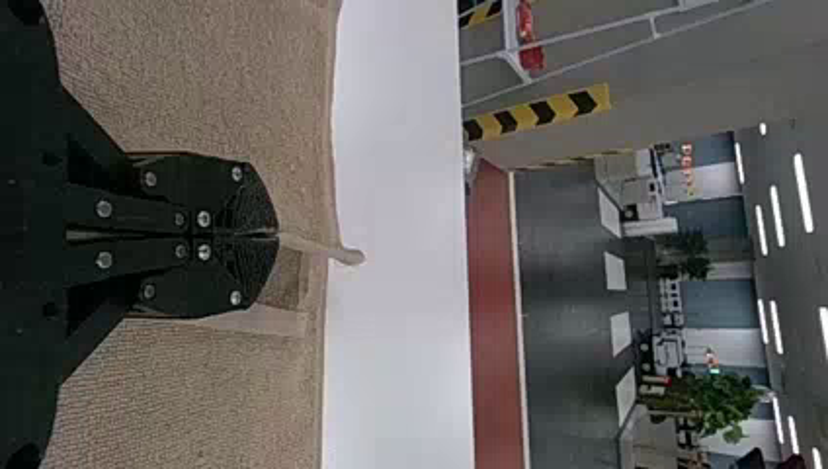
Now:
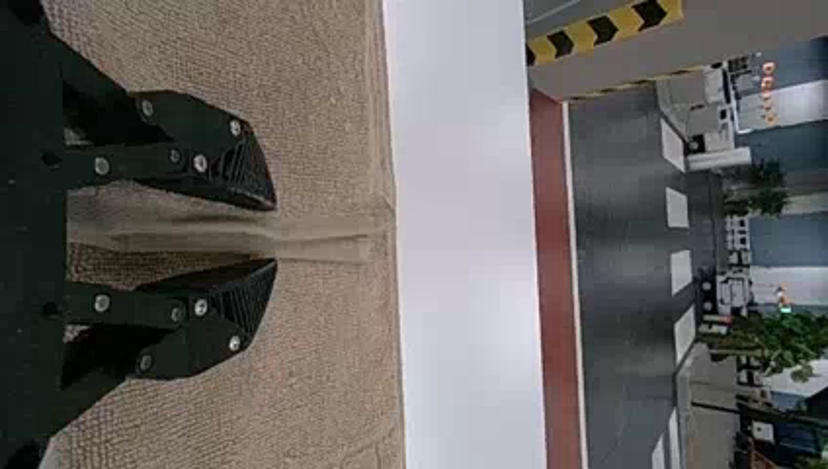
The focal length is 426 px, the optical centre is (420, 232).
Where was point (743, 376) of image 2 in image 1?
[681, 437]
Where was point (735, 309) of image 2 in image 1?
[670, 370]
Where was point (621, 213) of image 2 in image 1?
[564, 277]
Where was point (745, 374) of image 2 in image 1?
[683, 435]
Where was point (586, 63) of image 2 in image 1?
[530, 140]
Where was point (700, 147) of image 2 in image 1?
[633, 215]
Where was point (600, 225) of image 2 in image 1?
[545, 288]
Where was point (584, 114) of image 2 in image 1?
[529, 183]
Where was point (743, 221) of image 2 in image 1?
[674, 285]
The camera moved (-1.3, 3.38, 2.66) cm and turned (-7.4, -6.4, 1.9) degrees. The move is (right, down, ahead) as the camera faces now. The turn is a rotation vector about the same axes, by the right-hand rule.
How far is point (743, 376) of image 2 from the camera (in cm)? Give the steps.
Match in image 1: (681, 437)
Lens distortion: small
Without the rotation = (681, 437) rotated by (7.4, 6.4, -1.9) degrees = (741, 376)
Shift in x = 741 − 743 = -2 px, too small to triangulate
Depth by eye ≈ 897.3 cm
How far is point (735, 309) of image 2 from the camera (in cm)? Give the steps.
Match in image 1: (670, 370)
Lens distortion: small
Without the rotation = (670, 370) rotated by (7.4, 6.4, -1.9) degrees = (733, 310)
Shift in x = 733 − 735 = -2 px, too small to triangulate
Depth by eye ≈ 776.0 cm
